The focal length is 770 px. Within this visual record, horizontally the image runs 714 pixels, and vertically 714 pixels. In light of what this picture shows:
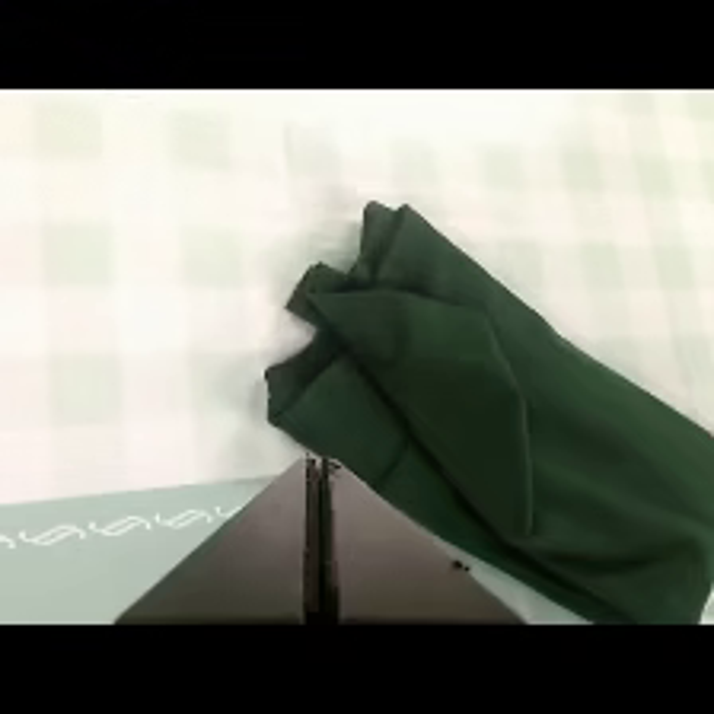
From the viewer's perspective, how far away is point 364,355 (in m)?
0.470

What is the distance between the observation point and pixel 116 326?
0.430m

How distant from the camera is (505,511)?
486mm

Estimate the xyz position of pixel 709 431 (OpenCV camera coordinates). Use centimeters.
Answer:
(28.8, 4.8, 58.5)

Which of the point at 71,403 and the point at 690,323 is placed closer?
the point at 71,403

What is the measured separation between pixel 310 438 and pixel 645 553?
25.2cm

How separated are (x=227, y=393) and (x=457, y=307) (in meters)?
0.158

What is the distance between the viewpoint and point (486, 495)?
0.485 meters

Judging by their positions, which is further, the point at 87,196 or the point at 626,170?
the point at 626,170

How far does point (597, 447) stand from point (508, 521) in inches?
3.81

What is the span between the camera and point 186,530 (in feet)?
1.389

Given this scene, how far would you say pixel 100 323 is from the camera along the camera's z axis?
42.7 centimetres

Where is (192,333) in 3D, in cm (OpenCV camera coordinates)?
(-8.2, -2.1, 44.7)

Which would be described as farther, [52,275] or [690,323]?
[690,323]

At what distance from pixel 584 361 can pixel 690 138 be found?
0.831 feet

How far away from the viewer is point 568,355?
544mm

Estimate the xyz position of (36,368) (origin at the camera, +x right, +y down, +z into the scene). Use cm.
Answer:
(-15.8, -0.1, 40.8)

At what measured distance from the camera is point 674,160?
642mm

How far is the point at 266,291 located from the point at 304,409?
0.252 feet

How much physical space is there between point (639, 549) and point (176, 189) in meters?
0.386

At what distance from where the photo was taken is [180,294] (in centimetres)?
44.9
